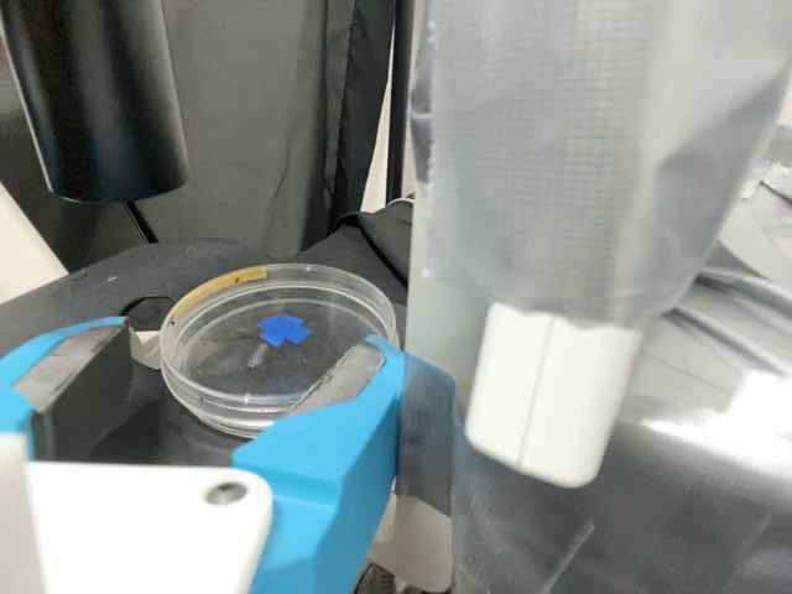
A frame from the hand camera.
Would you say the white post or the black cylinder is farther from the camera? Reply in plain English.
From the camera's viewpoint, the farther of the white post and the black cylinder is the black cylinder.

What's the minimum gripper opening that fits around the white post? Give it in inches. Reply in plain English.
The width across the white post works out to 0.8 in.

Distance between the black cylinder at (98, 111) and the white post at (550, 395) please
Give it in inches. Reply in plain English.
The 3D distance between the black cylinder and the white post comes to 6.2 in.

